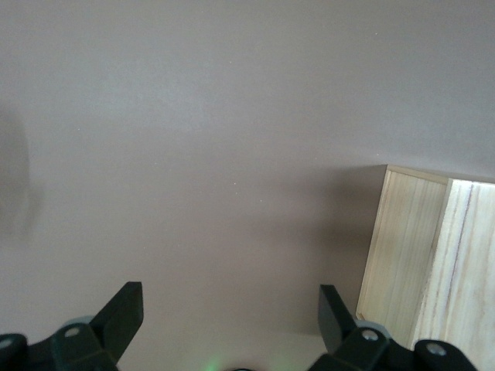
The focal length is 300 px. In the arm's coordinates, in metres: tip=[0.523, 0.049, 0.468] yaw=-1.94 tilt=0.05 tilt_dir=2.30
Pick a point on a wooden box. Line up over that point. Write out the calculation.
Wooden box: pixel (433, 262)
Spot straight below the gripper: (249, 189)
Offset right in the image ≈ 0.271 m
Offset up in the image ≈ -0.084 m
Image right, in the arm's axes = (cos(yaw), sin(yaw)) = (cos(-1.94), sin(-1.94)) = (-0.361, -0.933)
Image up, in the arm's axes = (-sin(yaw), cos(yaw)) = (0.933, -0.361)
Move = offset right × image right + offset up × image up = 0.271 × (-0.361, -0.933) + (-0.084) × (0.933, -0.361) = (-0.176, -0.223) m
Target = tip + move = (0.523, 0.049) + (-0.176, -0.223) = (0.347, -0.174) m
Distance to move = √((-0.176)² + (-0.223)²) = 0.284 m
Lined up already (within 0.02 m)? 0.284 ≥ 0.02, so no
